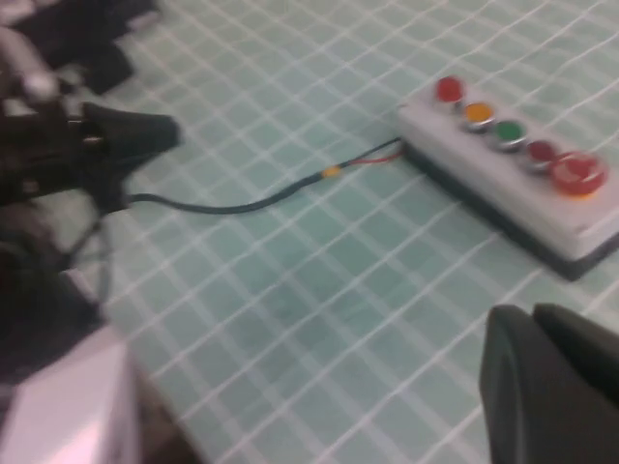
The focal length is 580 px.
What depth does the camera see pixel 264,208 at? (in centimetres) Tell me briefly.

Looks like 47.7 cm.

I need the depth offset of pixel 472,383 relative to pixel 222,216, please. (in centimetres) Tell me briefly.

-12.9 cm, approximately.

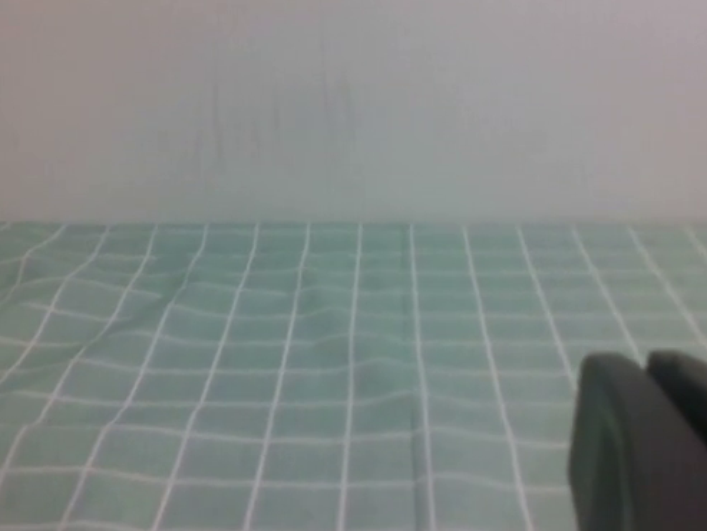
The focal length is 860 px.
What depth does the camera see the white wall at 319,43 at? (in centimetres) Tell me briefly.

Looks like 69.3 cm.

